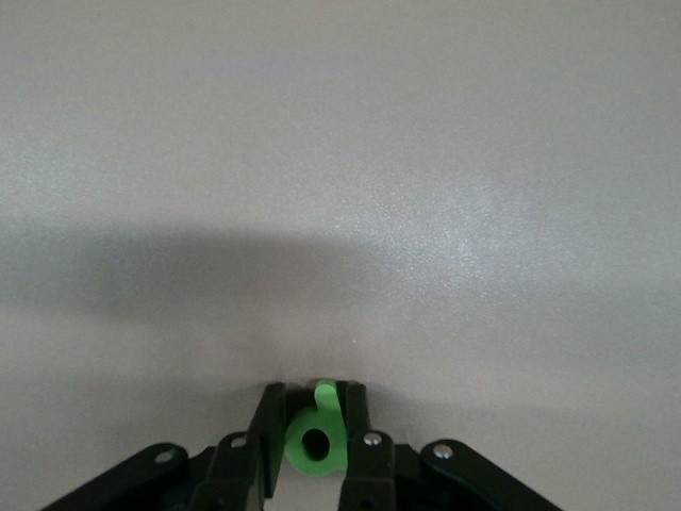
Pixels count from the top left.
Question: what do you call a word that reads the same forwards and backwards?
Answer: a palindrome

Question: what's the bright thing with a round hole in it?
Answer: a green letter or number shape

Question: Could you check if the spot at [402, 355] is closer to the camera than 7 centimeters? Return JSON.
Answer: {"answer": false}

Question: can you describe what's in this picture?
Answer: a black gripper with metal screws comes in from the bottom edge, with a small green shape with a hole between its fingers. the rest of the view is a plain, pale grey surface with soft shadows and a bit of glare.

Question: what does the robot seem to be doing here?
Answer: it looks like it's picking up or holding a small item with its gripper.

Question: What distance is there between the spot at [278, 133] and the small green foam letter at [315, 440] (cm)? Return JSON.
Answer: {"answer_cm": 11.5}

